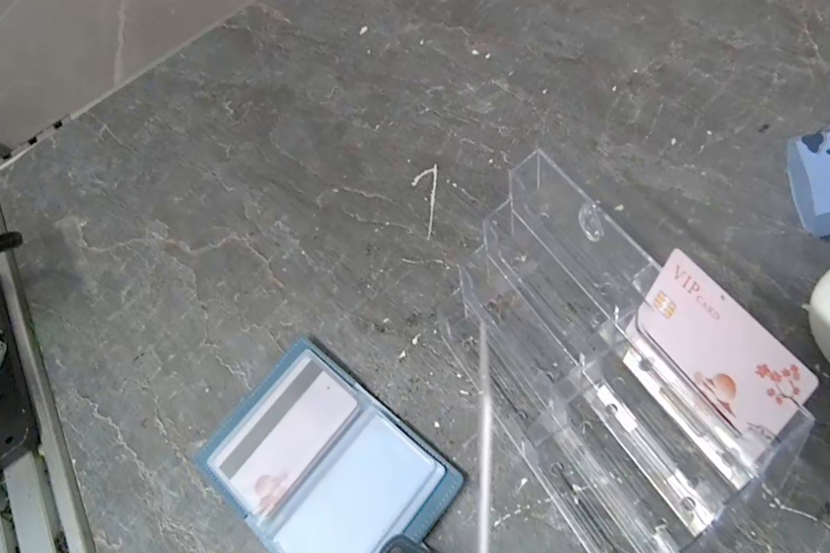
**open gripper how much for the pale pink credit card? Report lengths in millimeters. No need to be exact.**
approx. 42 millimeters

**From end to end, how long is the pale pink credit card? Report lengths in millimeters. No need to be exact.**
approx. 84 millimeters

**If I drew a straight line from the pale pink credit card at (702, 327) to the card holder at (339, 484), how long would it be? Report lengths in millimeters. No need to be exact.**
approx. 231 millimeters

**How far off is the pale pink credit card from whoever took this picture? Report lengths in millimeters. No need to be exact.**
approx. 317 millimeters

**What distance separates the card holder at (339, 484) from the camera? Report lengths in millimeters. No need to be exact.**
approx. 404 millimeters

